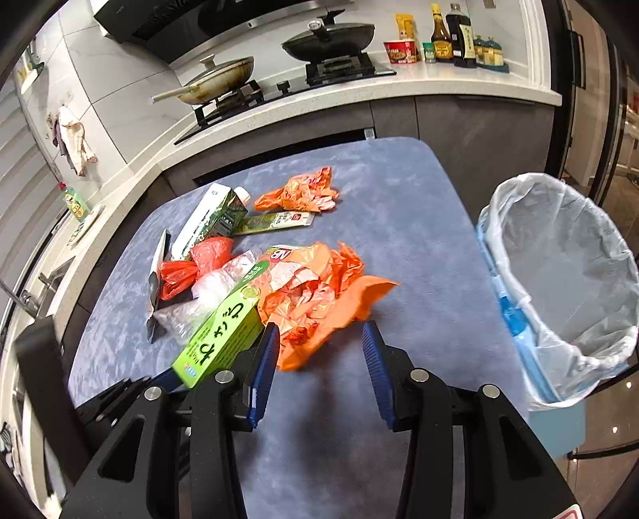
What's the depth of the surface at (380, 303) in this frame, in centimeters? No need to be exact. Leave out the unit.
20
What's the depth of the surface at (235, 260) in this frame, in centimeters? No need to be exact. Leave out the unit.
24
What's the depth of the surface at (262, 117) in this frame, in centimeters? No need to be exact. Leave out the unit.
55
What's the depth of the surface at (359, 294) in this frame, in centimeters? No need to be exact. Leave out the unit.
15
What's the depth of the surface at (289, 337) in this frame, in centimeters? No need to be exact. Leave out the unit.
16
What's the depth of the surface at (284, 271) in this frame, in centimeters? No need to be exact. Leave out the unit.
19
